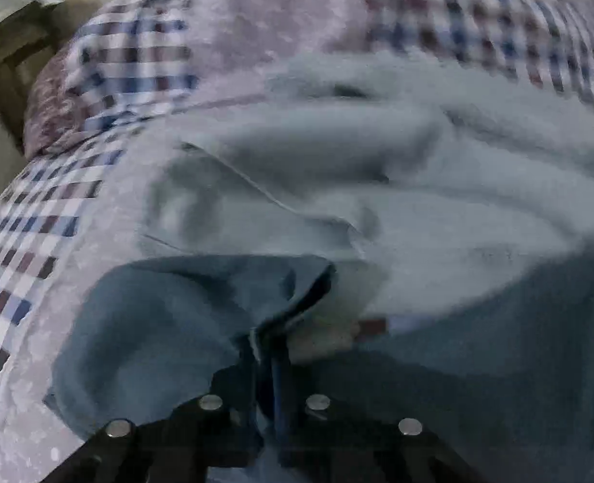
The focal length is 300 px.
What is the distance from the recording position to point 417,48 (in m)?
0.288

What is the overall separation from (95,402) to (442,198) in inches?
7.47

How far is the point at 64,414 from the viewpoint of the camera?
0.091 metres

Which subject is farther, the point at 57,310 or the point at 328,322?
the point at 57,310

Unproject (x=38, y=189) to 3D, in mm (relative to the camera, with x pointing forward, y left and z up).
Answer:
(256, 310, 73)

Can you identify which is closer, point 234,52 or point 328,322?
point 328,322

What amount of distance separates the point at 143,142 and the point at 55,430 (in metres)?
0.262

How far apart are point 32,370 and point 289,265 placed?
0.551 feet

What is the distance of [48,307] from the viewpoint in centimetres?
14.3

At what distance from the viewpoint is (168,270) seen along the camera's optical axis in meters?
0.120

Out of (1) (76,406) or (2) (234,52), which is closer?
(1) (76,406)

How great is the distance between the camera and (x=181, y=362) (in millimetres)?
106

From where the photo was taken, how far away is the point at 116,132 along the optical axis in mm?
296

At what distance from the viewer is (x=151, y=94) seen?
323mm

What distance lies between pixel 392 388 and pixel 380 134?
0.353ft

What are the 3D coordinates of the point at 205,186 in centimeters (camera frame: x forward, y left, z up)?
(12.0, 3.8, 2.4)

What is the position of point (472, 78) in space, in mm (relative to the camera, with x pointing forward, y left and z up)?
(162, -129, 119)

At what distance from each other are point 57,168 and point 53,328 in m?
0.258

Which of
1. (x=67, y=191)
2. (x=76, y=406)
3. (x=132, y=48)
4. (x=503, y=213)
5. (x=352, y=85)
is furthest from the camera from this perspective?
(x=132, y=48)

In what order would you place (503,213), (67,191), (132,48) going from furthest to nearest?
(132,48) → (67,191) → (503,213)

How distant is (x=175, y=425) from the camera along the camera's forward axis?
6.1cm

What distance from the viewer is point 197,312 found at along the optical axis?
0.371 ft

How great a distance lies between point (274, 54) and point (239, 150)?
0.249 meters
